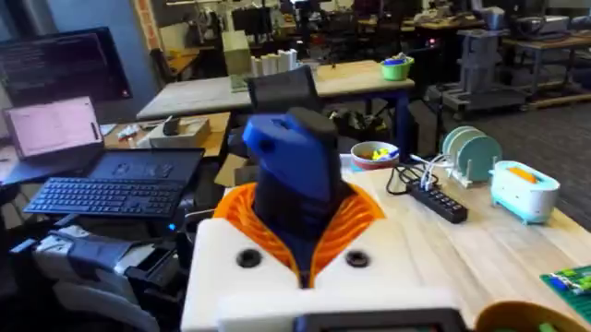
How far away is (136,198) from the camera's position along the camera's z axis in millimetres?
883

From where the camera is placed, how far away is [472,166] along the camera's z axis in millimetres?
883

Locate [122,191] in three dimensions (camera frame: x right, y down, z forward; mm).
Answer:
(-480, 82, 915)

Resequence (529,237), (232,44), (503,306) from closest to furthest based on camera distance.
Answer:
(503,306), (529,237), (232,44)

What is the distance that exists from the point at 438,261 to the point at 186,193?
661 mm

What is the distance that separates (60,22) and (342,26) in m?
2.93

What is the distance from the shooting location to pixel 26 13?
2.65 m

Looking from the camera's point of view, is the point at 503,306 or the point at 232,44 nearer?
the point at 503,306

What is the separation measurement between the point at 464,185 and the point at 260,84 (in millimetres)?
1409

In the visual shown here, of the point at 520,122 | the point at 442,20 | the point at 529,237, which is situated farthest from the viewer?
the point at 442,20

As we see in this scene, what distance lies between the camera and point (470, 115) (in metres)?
3.50

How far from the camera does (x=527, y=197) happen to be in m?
0.72

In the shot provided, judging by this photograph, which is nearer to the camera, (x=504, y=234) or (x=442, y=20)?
(x=504, y=234)

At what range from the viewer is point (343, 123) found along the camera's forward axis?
3.22 metres

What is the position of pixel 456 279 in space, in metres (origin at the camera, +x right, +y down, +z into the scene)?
(0.285, 0.216, 0.613)

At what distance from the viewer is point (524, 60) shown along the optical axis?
13.415 feet

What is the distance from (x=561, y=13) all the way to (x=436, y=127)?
2.01 metres

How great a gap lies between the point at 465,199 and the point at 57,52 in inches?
76.01

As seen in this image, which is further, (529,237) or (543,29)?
(543,29)

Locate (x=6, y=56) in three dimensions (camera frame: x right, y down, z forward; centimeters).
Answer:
(-139.8, -50.0, 160.7)

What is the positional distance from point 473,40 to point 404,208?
11.088ft

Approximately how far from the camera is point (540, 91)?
383.3 centimetres

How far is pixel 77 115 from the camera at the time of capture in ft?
5.18
